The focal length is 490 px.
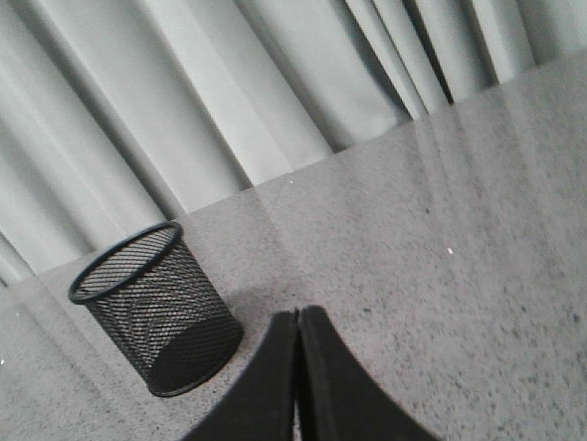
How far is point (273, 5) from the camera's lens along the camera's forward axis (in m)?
0.615

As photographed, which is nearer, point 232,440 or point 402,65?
point 232,440

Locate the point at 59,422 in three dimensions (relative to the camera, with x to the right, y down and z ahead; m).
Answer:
(-0.185, 0.160, 0.395)

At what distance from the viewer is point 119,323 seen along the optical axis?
1.071 ft

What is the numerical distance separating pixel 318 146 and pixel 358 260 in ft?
0.996

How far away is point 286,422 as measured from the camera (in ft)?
0.227

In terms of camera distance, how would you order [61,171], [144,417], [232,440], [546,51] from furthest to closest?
[61,171] > [546,51] > [144,417] > [232,440]

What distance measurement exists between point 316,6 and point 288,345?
1.925 feet

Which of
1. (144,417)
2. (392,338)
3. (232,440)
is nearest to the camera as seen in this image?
(232,440)

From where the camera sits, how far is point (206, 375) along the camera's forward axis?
1.146ft

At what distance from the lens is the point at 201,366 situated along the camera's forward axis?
1.141 ft

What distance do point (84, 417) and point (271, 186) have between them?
0.364m

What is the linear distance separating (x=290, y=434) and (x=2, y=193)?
32.81 inches

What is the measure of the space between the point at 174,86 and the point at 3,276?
475 millimetres

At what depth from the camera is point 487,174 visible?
1.359ft

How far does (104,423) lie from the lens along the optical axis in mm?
363

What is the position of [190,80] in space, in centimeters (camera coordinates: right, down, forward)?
(-13.8, -18.8, 65.4)

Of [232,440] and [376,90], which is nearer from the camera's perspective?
[232,440]

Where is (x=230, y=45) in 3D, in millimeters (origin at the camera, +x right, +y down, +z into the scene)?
(-78, -217, 605)

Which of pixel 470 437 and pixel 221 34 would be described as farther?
pixel 221 34

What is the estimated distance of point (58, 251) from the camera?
0.807 metres

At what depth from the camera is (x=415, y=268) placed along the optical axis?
0.347 meters

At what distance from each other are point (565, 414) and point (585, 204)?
6.40 inches
